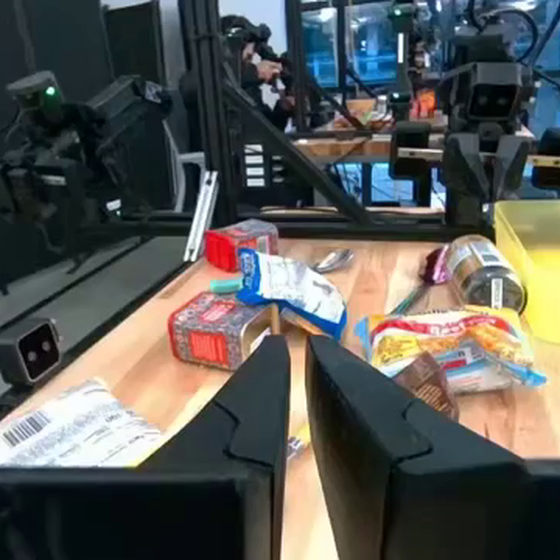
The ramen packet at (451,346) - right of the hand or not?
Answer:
yes
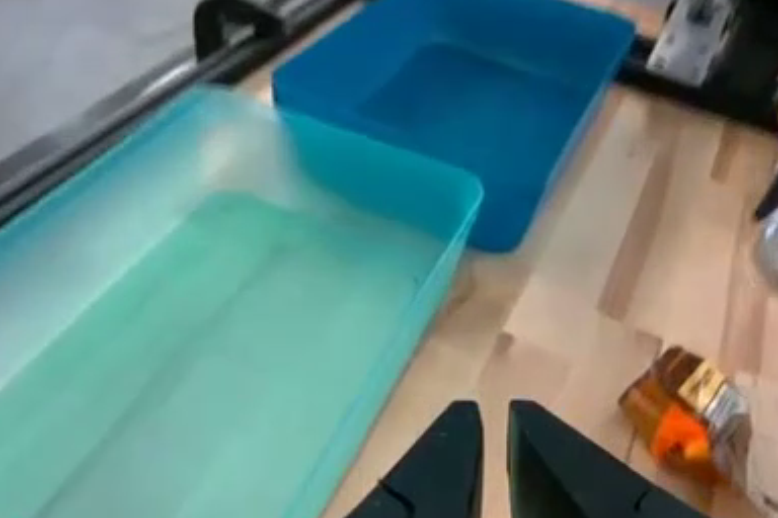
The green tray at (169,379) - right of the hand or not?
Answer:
no
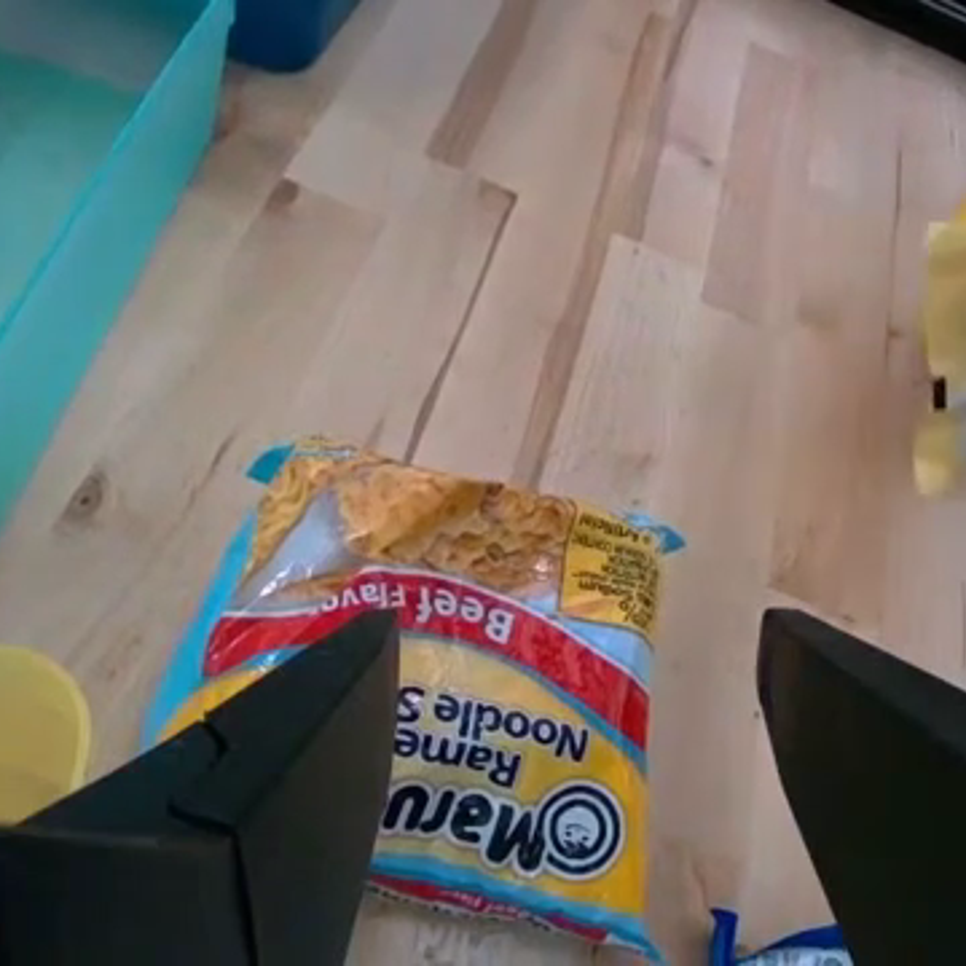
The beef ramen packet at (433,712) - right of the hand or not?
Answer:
no
